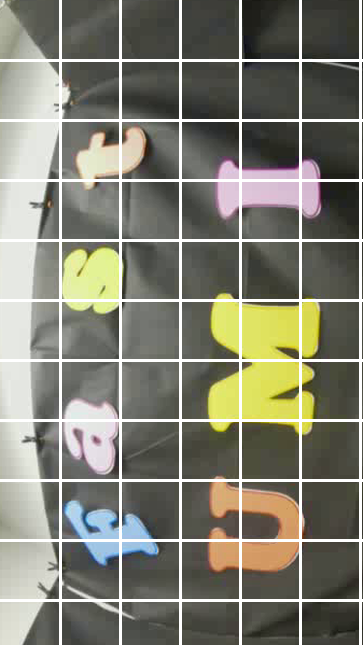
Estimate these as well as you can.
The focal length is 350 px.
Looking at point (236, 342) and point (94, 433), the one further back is point (94, 433).
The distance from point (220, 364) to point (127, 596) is 0.96 m.
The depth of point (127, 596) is 0.96 m.
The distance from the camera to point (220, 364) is 0.88 m.
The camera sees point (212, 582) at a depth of 0.88 m.
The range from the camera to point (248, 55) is 0.78 m.
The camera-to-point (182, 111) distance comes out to 0.88 m.
